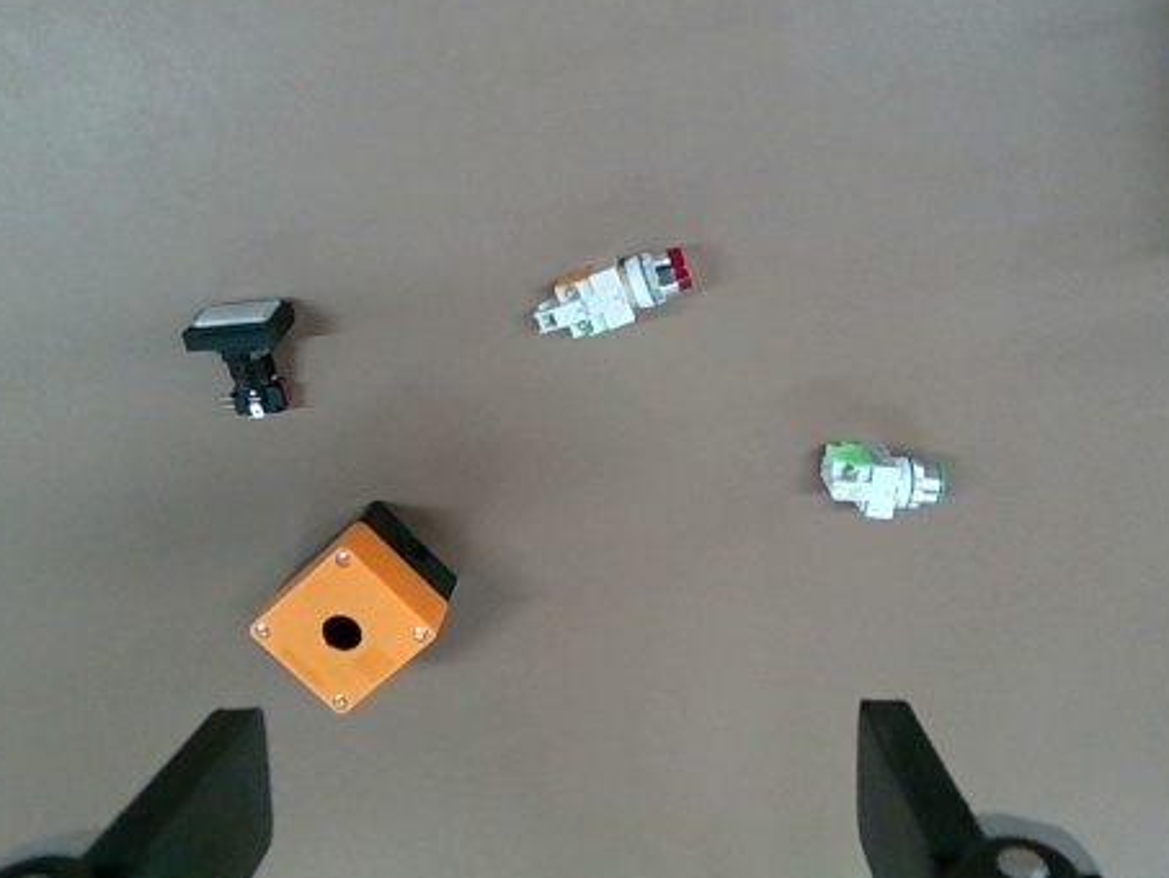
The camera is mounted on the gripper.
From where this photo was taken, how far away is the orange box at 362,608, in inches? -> approx. 21.0 in
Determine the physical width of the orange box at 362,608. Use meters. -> approx. 0.096 m
